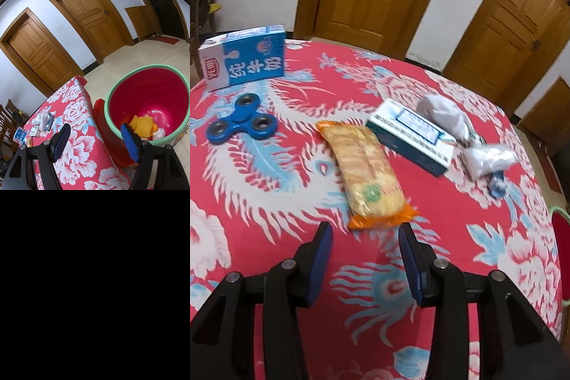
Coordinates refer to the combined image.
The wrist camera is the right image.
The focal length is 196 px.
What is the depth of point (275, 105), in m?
0.182
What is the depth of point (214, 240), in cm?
10.3
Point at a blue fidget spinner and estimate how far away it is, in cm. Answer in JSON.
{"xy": [243, 122], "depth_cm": 15.1}
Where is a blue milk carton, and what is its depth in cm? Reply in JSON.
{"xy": [243, 58], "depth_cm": 16.3}
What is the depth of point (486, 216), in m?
0.179
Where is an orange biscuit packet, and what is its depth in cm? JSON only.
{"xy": [367, 173], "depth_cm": 14.3}
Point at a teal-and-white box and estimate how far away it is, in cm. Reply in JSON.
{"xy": [412, 138], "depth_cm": 17.7}
